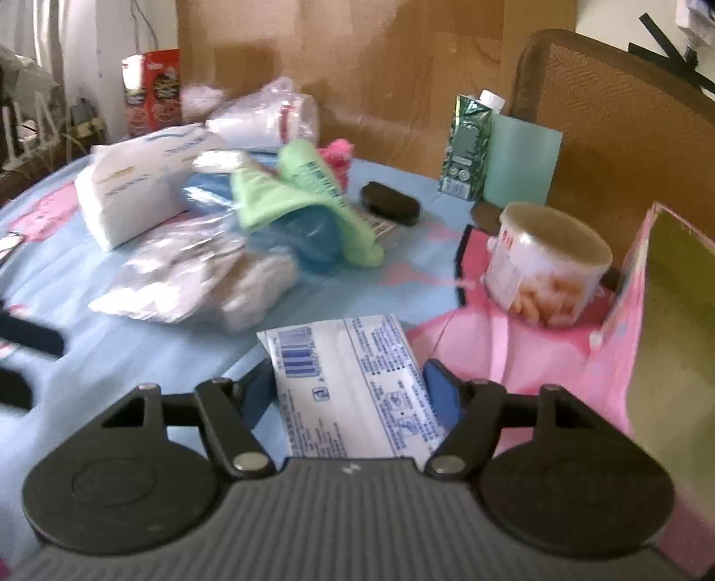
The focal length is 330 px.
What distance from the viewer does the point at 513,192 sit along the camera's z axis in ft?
1.016

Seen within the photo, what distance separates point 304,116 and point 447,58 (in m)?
0.201

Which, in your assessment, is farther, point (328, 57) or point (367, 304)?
point (328, 57)

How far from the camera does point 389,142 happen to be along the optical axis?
17.28 inches

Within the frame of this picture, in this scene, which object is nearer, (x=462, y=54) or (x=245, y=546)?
(x=245, y=546)

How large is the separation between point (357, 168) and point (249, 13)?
0.379m

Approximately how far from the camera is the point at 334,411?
0.127m

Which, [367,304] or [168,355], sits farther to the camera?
[367,304]

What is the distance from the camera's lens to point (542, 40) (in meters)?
0.250

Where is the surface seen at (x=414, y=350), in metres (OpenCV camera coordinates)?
(0.033, 0.032, 0.166)

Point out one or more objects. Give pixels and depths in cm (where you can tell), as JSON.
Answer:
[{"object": "green carton", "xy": [465, 147], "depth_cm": 32.7}, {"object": "pink box", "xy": [527, 357], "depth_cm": 16.5}, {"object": "brown chair", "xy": [626, 133]}, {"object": "pale green roll", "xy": [518, 166], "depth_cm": 29.5}, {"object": "black case", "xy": [388, 204], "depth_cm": 28.3}, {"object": "snack can", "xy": [546, 263], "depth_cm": 16.9}]

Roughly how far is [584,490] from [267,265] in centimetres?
17.6

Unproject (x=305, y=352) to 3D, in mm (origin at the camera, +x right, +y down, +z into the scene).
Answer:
(-20, 29, 146)

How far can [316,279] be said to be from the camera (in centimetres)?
21.4

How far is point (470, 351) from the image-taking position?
169 millimetres

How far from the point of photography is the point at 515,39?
272 mm

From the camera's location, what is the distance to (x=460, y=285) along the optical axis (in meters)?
0.212

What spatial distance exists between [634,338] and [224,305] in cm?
18.7
